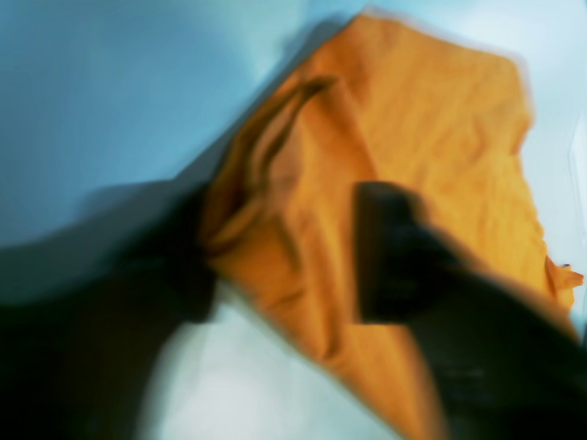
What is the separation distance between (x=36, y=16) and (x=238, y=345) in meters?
0.12

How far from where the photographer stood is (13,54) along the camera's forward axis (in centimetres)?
8.5

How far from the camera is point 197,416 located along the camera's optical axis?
12.5 centimetres

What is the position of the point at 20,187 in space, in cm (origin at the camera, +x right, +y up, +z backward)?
(-7.3, 0.9, -8.8)

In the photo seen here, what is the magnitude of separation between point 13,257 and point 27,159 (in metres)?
0.03

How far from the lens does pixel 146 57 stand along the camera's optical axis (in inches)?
4.16

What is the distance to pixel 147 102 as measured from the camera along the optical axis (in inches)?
4.21

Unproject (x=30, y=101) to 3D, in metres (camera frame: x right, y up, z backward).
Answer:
(-0.070, 0.032, -0.088)

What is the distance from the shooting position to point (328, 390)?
16.5 cm

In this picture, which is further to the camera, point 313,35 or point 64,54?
point 313,35

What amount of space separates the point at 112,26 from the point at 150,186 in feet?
0.16

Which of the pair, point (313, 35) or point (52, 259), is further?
point (313, 35)

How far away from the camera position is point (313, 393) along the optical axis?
16.0 cm

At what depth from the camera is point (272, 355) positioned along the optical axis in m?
0.14

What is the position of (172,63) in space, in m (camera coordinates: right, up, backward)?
(-0.040, 0.052, -0.111)

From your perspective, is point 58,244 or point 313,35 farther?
point 313,35

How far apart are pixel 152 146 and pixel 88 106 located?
0.067 ft

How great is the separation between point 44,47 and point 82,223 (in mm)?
48

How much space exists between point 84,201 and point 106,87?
34mm

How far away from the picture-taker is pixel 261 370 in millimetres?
141

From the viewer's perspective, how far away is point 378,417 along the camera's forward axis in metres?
0.18
